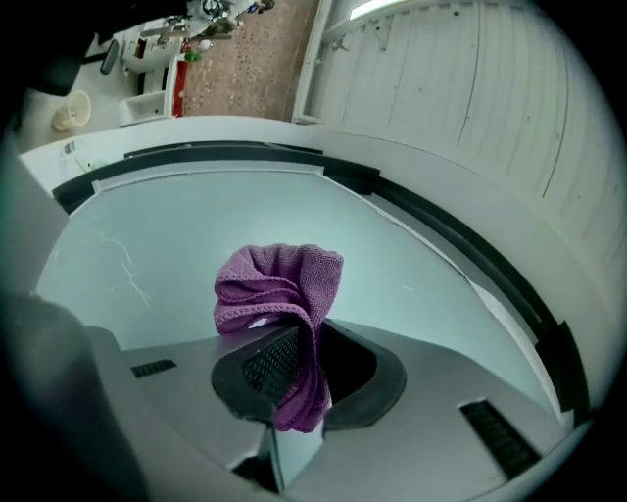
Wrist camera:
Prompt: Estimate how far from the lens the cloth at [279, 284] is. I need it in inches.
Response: About 4.0 inches.

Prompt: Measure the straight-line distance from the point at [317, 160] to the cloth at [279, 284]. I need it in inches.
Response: About 33.3 inches.

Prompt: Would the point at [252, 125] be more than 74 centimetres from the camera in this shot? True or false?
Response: True.

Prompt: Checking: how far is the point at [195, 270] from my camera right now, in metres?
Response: About 0.171 metres.

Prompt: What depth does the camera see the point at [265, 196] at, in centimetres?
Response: About 40.7 centimetres.

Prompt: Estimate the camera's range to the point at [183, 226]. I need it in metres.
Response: About 0.233 metres.

